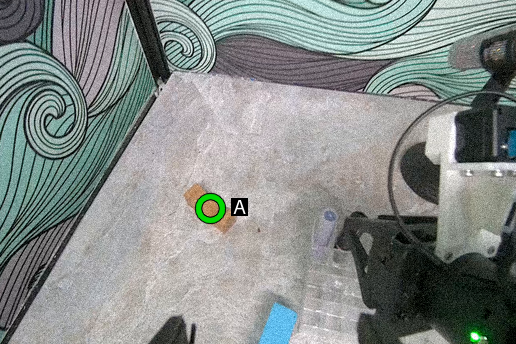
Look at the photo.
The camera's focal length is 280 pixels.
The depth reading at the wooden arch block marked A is 40 cm.
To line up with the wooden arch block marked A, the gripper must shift left.
